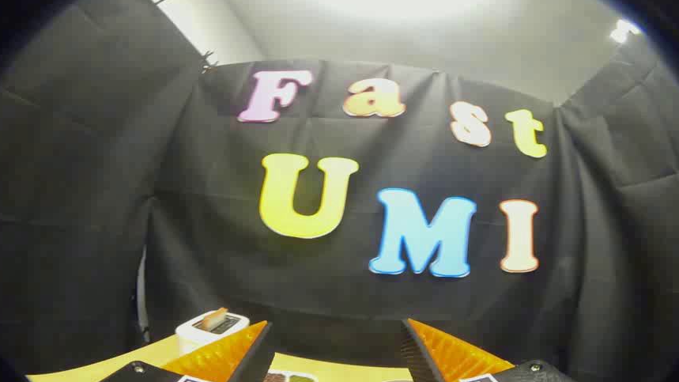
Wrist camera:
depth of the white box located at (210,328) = 44.1cm.
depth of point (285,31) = 168.6cm.
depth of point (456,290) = 68.5cm.
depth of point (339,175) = 80.5cm.
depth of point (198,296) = 68.8cm.
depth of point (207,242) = 74.6cm.
